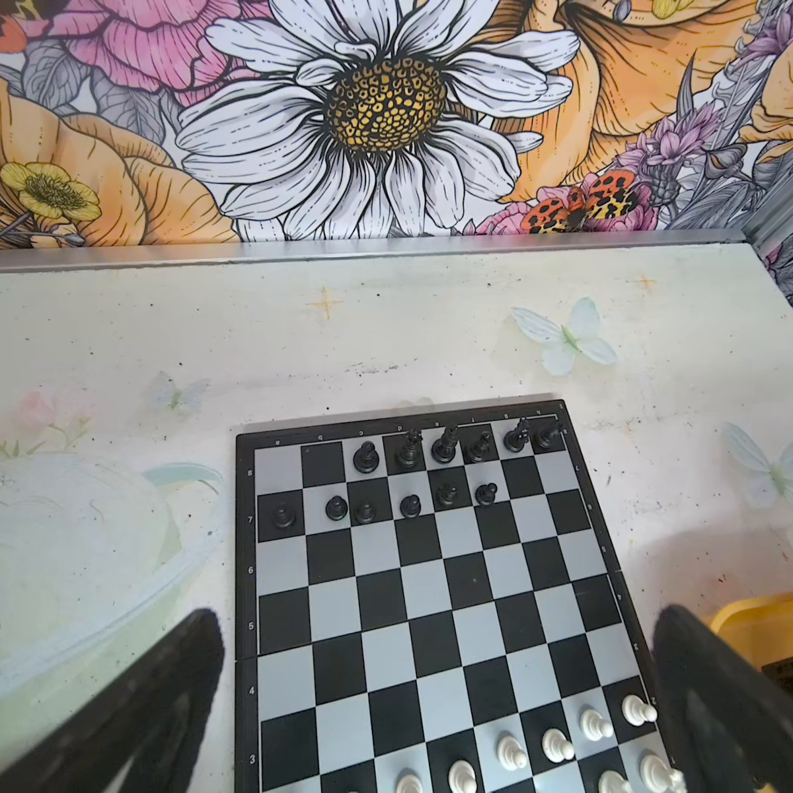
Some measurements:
Query: Give me the depth of the black-and-silver chessboard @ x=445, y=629. Answer in millimeters. Answer in a sentence.
Result: The estimated depth of the black-and-silver chessboard from the camera is 309 millimeters.
Query: how far in front of the tool tip is the end white pawn @ x=595, y=725, along the approach
Answer in millimeters. Answer in a sentence.
Result: The remaining forward travel before the fingers are even with the end white pawn @ x=595, y=725 is 103 millimeters.
Query: What lateral offset do the fingertips have to make up to be aligned with the end white pawn @ x=595, y=725? Answer in millimeters. Answer in a sentence.
Result: Measured left/right from the fingertips, the end white pawn @ x=595, y=725 sits 103 millimeters to the right.
Query: How far is the black-and-silver chessboard laterally from where the fingertips are? Answer in millimeters. Answer in a sentence.
Result: For the fingers to line up with the black-and-silver chessboard, the hand should shift 6 millimeters to the right.
Query: For alignment with the end white pawn @ x=595, y=725, how much vertical motion in the tool frame does the gripper need? Answer in millimeters. Answer in a sentence.
Result: In the eye-in-hand camera, the up/down gap between the gripper's aim and the end white pawn @ x=595, y=725 is 229 millimeters down.
